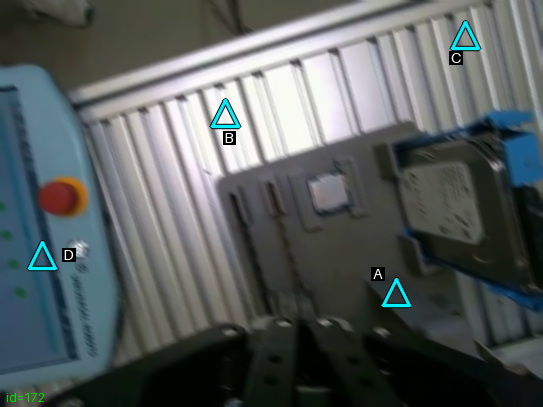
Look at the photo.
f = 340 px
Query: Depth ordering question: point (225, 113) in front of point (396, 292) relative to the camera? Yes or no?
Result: no
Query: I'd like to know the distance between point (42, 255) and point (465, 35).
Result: 18.1 in
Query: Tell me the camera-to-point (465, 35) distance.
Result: 12.8 in
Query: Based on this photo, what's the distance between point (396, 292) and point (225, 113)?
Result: 9.1 in
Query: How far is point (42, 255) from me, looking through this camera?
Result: 12.3 in
